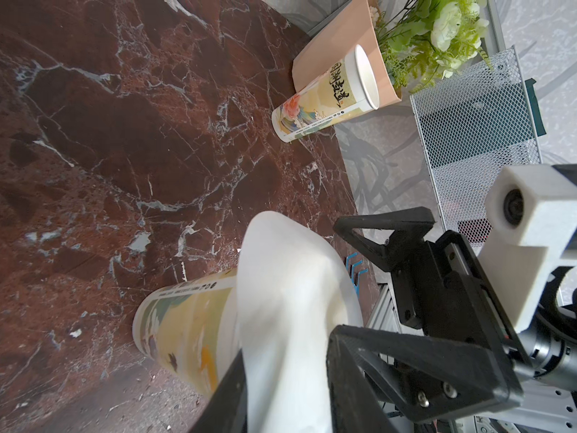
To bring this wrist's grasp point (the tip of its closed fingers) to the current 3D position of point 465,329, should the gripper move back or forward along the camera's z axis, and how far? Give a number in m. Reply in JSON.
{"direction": "forward", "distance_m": 0.048}

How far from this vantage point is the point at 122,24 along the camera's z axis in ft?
0.849

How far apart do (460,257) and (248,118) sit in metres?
0.336

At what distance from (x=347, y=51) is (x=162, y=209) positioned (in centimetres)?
40.3

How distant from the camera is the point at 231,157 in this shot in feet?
1.137

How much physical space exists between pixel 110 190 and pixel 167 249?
0.235 feet

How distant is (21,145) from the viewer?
182 millimetres

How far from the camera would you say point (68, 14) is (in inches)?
8.74

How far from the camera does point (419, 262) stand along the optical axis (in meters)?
0.209

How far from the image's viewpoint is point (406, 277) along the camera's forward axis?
21.1 centimetres

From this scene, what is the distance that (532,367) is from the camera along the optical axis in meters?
0.127

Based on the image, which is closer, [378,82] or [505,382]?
[505,382]

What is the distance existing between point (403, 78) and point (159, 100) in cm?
48.3

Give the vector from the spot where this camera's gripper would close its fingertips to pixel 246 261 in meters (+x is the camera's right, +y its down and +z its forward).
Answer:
(-0.018, -0.034, 0.000)

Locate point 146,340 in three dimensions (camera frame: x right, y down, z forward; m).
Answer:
(-0.109, 0.089, 0.189)

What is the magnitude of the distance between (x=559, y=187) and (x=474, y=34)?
1.493 feet

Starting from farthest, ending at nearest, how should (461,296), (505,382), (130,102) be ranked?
(130,102), (461,296), (505,382)

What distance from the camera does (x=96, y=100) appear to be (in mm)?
226

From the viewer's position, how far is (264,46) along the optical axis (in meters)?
0.472

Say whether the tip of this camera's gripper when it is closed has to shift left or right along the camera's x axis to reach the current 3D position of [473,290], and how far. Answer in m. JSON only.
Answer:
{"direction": "right", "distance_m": 0.116}

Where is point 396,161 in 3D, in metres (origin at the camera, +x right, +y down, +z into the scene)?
(0.306, -0.144, 0.677)

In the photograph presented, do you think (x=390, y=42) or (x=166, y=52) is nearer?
(x=166, y=52)

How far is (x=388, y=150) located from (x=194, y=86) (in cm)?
54.6

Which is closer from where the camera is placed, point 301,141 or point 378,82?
point 378,82

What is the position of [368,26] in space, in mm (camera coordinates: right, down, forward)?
(135, -299, 404)

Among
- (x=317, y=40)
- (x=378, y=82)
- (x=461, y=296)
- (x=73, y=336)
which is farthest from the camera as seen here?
(x=317, y=40)

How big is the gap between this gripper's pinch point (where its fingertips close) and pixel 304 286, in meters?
0.026
